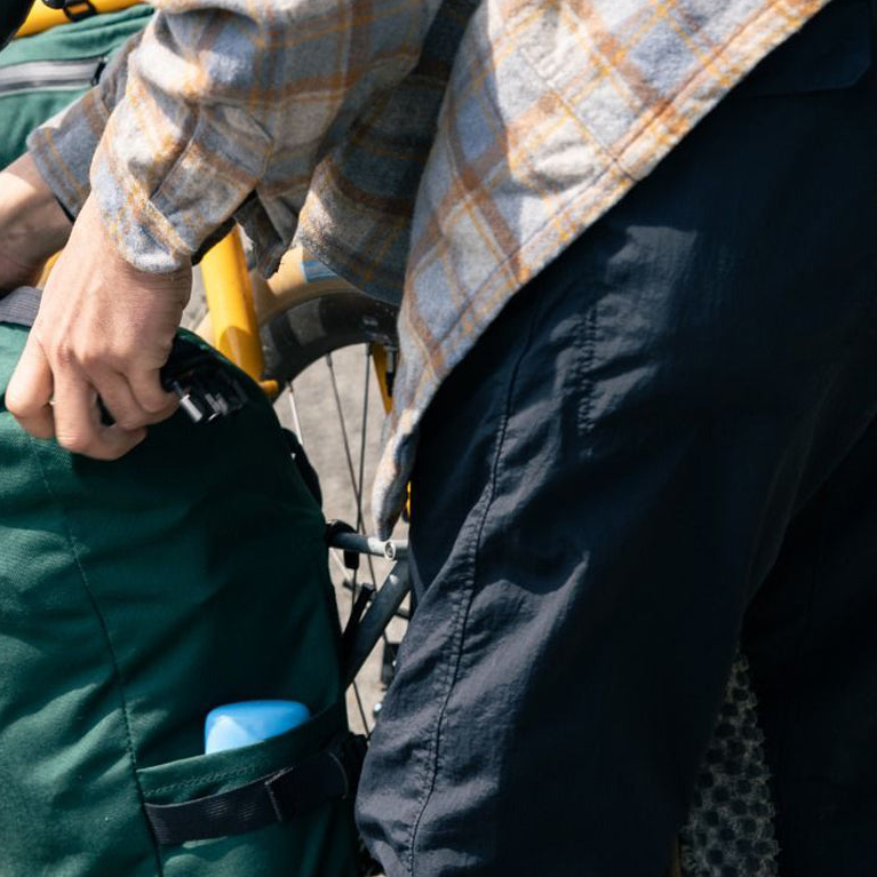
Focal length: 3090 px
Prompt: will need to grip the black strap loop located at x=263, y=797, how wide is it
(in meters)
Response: Maybe 0.024 meters.

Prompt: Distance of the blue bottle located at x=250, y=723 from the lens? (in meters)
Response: The blue bottle located at x=250, y=723 sits about 1.733 meters away.

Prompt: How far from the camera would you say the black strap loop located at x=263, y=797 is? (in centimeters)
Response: Close to 173.0 centimeters.

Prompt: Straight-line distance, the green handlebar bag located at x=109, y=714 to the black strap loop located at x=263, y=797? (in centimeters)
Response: I get 9.8 centimeters.

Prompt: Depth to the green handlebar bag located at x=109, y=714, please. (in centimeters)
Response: The depth is 173.2 centimeters.

